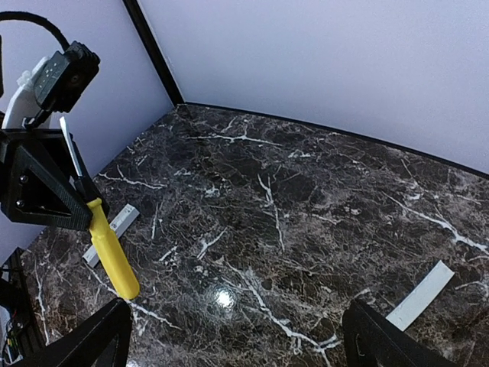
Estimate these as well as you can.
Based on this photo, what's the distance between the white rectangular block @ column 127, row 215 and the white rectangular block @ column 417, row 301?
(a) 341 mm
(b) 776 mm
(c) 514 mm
(c) 514 mm
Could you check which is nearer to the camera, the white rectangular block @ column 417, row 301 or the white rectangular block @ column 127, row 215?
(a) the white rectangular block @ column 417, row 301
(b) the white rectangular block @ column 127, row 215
(a) the white rectangular block @ column 417, row 301
